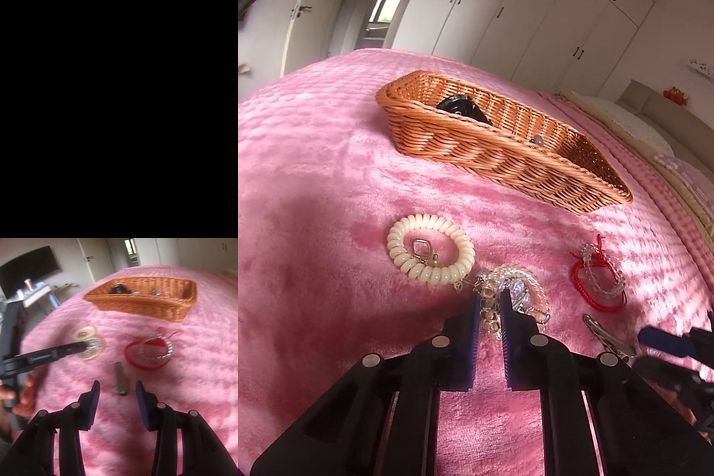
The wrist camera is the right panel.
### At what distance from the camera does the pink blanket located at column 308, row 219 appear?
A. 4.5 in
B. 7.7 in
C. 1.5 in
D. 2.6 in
A

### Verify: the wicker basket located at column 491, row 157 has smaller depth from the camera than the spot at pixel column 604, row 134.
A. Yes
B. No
A

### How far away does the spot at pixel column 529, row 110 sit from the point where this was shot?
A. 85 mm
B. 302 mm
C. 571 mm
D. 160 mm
B

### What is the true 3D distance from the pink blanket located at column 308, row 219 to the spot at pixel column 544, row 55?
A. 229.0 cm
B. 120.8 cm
A

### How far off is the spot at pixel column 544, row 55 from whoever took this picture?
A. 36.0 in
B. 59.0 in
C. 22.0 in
B

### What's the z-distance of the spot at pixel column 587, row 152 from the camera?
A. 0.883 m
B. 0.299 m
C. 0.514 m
B

